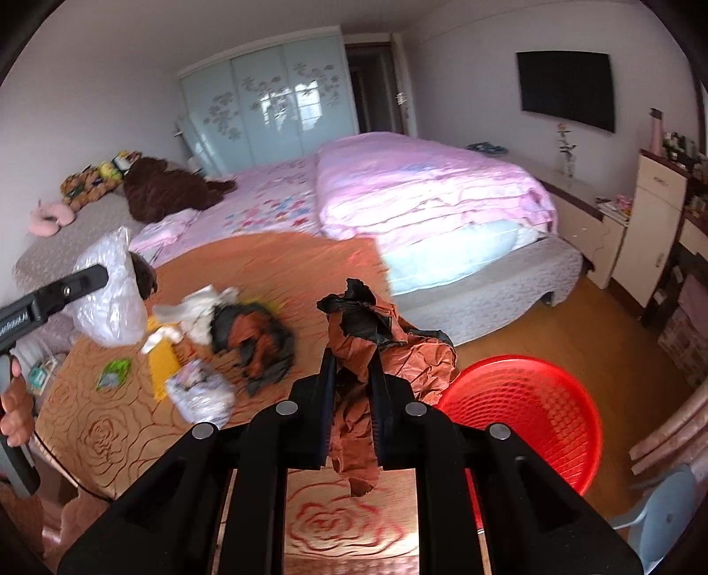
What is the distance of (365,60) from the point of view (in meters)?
3.028

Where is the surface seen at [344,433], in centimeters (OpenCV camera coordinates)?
(-0.3, 5.9, 10.2)

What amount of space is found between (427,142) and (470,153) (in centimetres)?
44.2

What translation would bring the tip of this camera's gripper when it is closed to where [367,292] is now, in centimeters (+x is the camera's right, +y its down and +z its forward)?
(0.6, -3.6, 0.2)

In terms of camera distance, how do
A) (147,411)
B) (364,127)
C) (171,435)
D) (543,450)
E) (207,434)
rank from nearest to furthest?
(207,434) → (171,435) → (147,411) → (543,450) → (364,127)

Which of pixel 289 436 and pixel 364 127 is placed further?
pixel 364 127

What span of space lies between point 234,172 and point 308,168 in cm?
220.7

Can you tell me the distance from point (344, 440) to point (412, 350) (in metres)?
0.048

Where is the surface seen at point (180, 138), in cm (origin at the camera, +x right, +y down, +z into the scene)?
(-210.1, -187.1, 246.4)

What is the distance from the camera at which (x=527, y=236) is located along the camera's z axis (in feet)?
2.878

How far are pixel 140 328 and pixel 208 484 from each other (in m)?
0.176

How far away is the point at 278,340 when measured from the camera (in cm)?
25.6

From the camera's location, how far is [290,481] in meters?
0.171

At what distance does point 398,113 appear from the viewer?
324.5cm

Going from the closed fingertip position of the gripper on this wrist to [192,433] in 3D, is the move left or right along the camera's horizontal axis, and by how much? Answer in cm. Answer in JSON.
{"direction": "left", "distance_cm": 4.6}

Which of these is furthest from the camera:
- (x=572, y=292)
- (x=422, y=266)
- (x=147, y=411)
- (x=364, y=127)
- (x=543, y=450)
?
(x=364, y=127)

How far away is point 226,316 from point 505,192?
911mm

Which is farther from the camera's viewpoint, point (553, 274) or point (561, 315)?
point (561, 315)

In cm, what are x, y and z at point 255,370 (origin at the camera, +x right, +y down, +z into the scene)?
(-9.2, 7.6, 24.2)

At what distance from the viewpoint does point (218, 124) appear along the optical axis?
283.6cm

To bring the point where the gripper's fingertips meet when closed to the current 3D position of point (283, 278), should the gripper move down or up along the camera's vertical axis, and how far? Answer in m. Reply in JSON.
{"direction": "up", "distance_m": 0.056}

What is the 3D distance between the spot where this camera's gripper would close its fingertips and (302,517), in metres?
0.136

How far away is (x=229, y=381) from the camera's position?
0.258 m

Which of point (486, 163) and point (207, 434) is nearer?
point (207, 434)

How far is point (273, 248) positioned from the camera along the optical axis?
49.8 cm

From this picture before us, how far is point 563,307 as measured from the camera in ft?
3.226

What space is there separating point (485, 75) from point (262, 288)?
2805 mm
